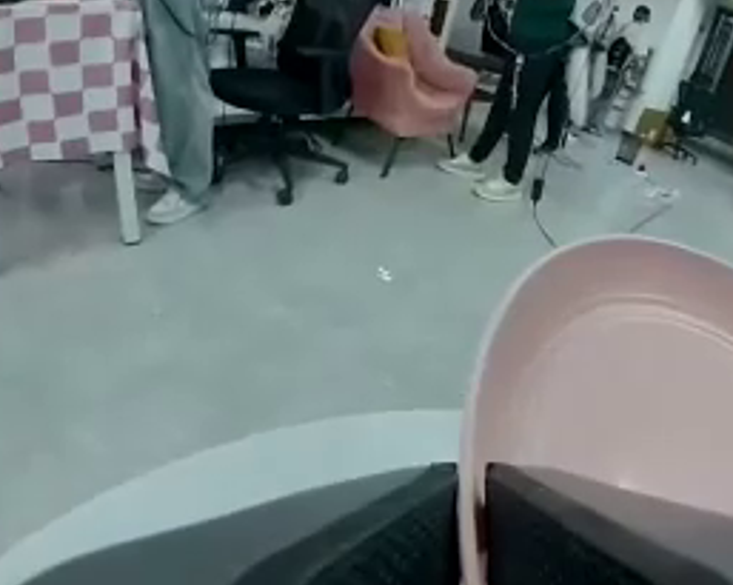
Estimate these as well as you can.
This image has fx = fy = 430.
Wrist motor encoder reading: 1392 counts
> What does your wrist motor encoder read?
1392 counts
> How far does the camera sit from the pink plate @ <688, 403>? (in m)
0.15 m
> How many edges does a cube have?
A cube has twelve edges.
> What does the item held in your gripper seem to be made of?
It seems to be made of smooth plastic.
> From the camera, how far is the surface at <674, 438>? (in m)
0.14 m
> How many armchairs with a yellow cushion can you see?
I can see one armchair with a yellow cushion.
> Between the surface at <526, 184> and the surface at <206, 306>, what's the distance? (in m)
1.95 m
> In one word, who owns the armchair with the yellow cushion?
Unknown
